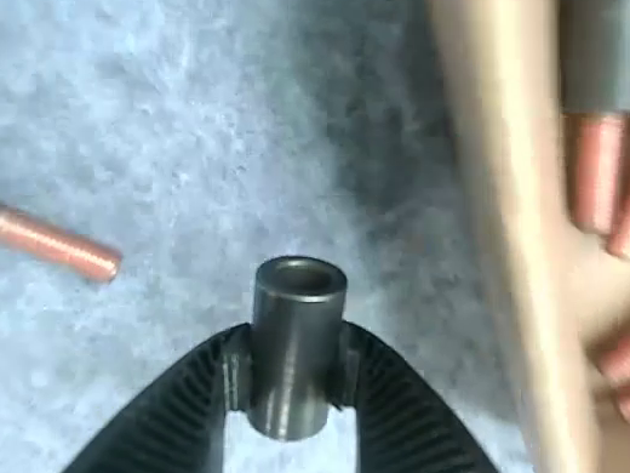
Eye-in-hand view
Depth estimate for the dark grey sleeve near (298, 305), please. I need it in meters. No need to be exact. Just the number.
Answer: 0.10
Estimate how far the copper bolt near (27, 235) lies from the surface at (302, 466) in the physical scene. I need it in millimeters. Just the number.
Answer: 107
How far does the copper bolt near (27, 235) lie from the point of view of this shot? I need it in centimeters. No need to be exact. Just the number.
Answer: 13
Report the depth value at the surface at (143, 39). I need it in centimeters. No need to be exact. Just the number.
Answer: 12
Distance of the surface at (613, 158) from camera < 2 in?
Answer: no
